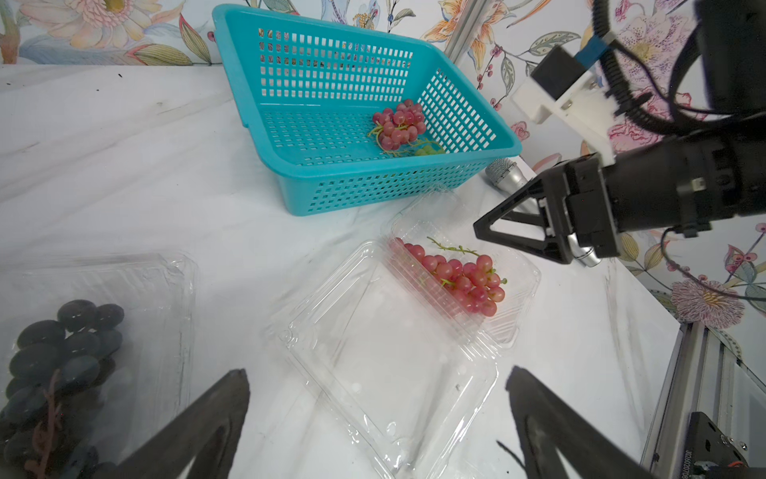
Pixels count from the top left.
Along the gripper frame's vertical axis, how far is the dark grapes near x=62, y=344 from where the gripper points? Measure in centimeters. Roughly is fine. 4 cm down
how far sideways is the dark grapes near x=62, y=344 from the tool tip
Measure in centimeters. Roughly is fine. 19 cm to the left
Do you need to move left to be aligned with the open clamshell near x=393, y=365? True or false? false
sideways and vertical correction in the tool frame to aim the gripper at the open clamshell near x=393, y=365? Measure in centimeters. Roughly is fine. 1 cm to the right; 14 cm down
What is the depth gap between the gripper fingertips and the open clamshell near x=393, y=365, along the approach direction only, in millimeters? ~119 mm
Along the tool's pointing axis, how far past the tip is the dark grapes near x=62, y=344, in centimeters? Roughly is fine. ~6 cm
